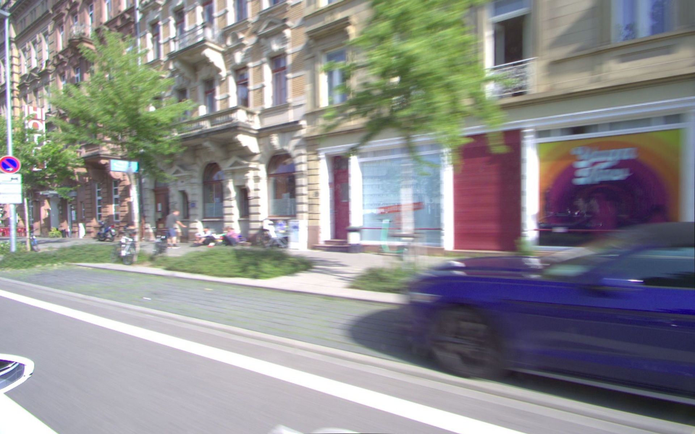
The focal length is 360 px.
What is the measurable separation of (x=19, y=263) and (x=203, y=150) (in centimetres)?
829

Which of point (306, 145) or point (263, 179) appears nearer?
point (306, 145)

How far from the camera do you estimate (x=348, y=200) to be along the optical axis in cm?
1394

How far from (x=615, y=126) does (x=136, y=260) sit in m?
14.6

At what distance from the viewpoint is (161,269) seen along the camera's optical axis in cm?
1000

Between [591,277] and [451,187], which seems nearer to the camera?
[591,277]

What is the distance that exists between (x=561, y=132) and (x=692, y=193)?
3099mm

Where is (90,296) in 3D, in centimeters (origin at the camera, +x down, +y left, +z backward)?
(144, 534, -737)

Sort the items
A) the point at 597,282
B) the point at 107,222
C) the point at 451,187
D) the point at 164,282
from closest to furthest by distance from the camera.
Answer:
1. the point at 597,282
2. the point at 164,282
3. the point at 451,187
4. the point at 107,222

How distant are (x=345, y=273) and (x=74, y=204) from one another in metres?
26.3

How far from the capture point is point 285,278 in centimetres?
812

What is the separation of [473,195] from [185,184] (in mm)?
14177

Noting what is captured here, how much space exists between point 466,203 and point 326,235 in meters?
5.40

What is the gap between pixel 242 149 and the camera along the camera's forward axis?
52.6 feet

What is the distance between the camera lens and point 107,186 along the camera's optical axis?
23007 mm

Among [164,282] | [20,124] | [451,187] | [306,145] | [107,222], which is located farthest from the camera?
[107,222]

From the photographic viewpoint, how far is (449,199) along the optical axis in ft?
36.7

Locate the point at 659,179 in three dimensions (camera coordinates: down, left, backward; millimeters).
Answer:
(-1019, -7538, -8599)

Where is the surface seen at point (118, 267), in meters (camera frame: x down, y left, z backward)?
(1.26, 6.86, -10.60)

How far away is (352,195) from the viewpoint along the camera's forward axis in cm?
1301

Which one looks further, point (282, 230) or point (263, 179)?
point (263, 179)

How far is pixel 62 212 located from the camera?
28.9 meters

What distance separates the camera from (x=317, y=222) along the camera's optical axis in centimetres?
1380
